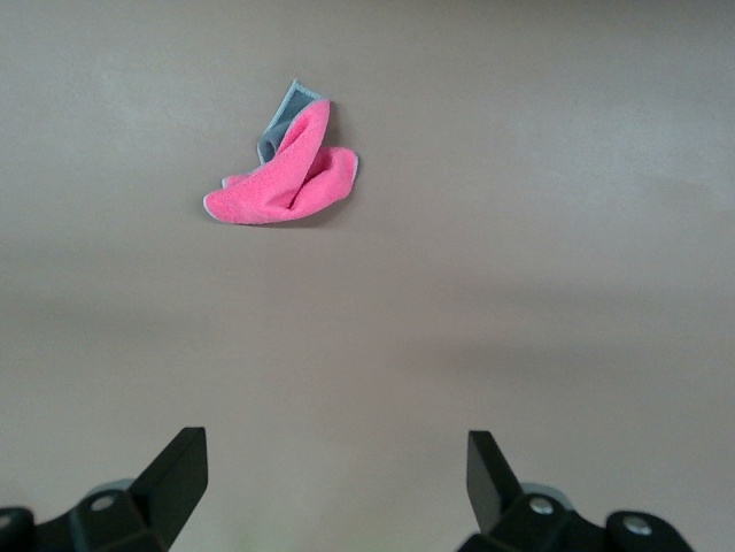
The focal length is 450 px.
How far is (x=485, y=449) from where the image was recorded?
0.132 metres

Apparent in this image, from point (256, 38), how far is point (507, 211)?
35.7cm

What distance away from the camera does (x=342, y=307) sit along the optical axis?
1.880 ft

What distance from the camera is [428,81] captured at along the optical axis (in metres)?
0.517

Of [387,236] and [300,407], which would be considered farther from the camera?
[300,407]

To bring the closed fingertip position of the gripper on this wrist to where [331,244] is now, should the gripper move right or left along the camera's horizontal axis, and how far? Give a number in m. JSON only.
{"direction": "left", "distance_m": 0.038}

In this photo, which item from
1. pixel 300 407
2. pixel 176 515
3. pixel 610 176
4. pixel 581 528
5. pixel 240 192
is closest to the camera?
pixel 581 528

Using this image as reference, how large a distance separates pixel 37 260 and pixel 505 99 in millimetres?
608

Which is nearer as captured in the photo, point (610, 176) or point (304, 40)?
point (304, 40)

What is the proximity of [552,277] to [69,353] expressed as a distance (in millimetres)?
639

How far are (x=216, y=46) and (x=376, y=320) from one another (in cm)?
37.5

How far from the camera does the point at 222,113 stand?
1.706 ft

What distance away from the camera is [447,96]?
520 millimetres

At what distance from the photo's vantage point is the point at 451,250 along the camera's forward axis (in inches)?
22.03

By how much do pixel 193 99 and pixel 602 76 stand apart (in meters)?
0.481

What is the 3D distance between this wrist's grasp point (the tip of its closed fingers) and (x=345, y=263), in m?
0.405

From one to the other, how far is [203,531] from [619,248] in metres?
0.699

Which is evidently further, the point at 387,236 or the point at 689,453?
the point at 689,453

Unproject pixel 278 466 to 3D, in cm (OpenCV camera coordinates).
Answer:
(-12.9, 26.4, 62.1)

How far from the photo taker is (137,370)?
1.924ft

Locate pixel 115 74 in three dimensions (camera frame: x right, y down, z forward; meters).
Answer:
(-0.294, -0.235, 0.507)

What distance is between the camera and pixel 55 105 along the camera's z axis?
51.3 centimetres

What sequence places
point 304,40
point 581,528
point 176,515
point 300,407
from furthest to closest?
point 300,407, point 304,40, point 176,515, point 581,528

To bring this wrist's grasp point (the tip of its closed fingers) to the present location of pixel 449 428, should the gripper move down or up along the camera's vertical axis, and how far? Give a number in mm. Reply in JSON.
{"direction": "down", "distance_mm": 148}

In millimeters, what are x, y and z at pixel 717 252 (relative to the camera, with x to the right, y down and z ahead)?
(447, -33, 567)

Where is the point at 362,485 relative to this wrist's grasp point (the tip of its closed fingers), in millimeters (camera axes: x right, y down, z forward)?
(-1, 237, 467)

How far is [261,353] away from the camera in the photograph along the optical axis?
58.4 cm
